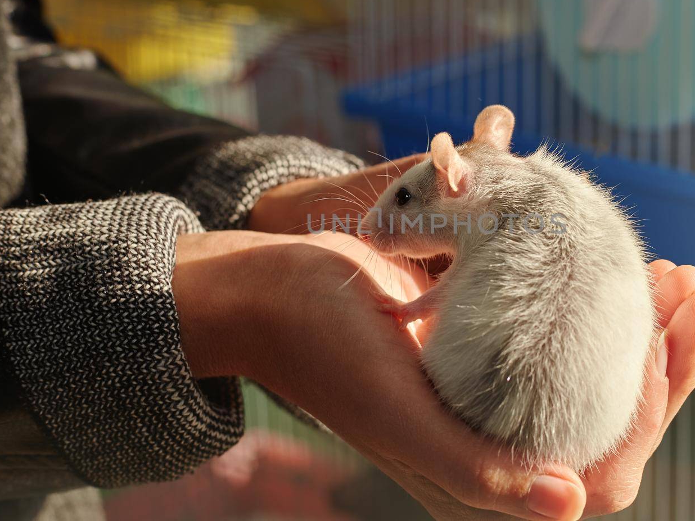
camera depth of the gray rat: 50.9 centimeters
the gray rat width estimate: 9.2 centimeters
